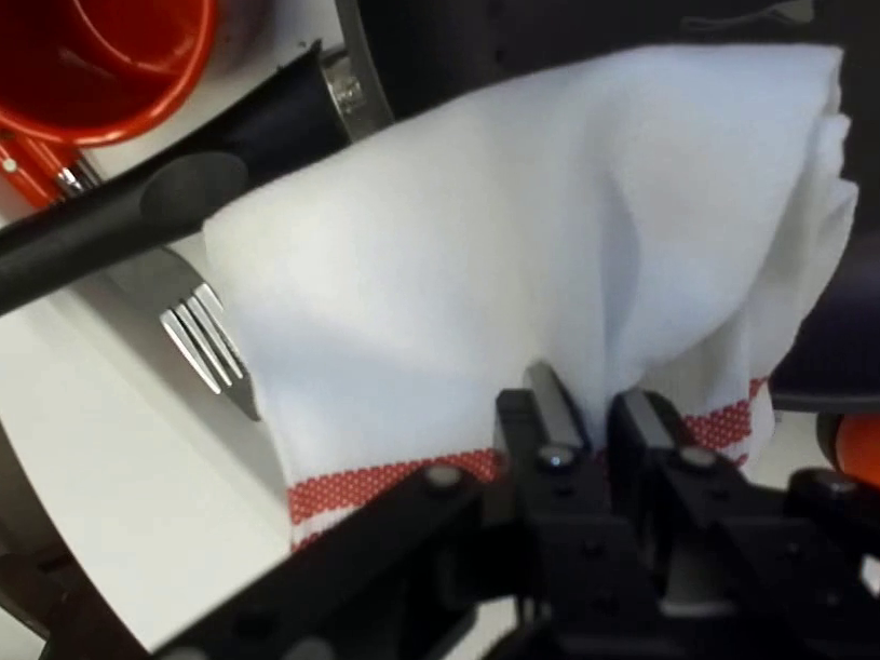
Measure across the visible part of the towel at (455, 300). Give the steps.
True span ~ 13.6 cm
Endpoints: (236, 341), (851, 226)
Span in the image = sqrt((851 - 236)**2 + (341 - 226)**2) = 626 px
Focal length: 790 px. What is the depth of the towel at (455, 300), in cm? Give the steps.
Depth = focal length * true span / span in the image = 790 * 13.6 / 626 = 17.2 cm
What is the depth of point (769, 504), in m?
0.117
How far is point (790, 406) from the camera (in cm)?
26.6
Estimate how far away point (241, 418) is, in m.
0.356
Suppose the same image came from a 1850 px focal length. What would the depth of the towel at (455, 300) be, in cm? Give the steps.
Depth = focal length * true span / span in the image = 1850 * 13.6 / 626 = 40.2 cm
